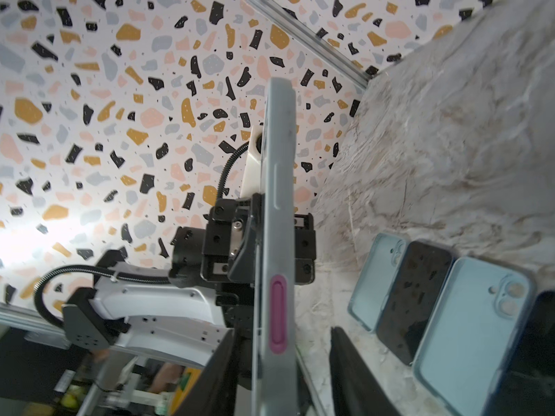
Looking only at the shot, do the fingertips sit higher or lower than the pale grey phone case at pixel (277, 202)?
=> lower
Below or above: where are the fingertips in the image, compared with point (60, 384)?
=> above
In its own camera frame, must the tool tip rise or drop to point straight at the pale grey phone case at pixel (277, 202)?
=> up
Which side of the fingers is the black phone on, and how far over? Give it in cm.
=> right by 17.9
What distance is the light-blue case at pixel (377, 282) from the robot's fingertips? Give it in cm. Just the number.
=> 34.5
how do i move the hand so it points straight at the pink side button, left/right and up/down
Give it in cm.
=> left by 0.1 and up by 2.8
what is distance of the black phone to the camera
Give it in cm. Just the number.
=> 31.6
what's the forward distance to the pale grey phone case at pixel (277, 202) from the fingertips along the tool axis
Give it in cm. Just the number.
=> 1.3
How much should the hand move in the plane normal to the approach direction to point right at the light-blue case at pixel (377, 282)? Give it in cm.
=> right by 15.8 and down by 19.6
